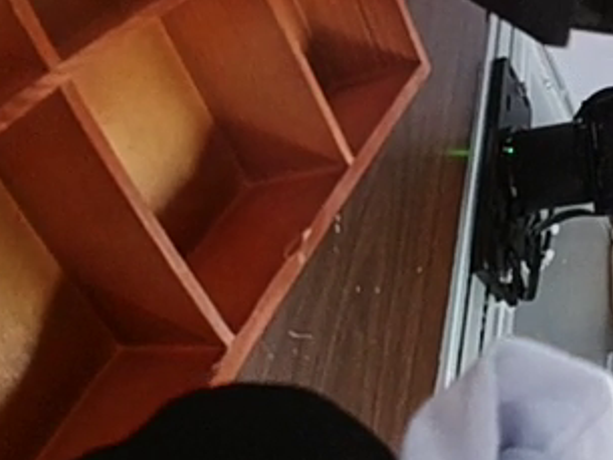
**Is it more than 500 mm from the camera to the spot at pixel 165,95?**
nope

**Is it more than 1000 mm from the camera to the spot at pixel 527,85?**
nope

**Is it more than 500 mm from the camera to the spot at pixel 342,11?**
nope

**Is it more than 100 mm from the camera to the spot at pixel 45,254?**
yep

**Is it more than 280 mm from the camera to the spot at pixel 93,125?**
nope

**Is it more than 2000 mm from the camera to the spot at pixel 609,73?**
nope

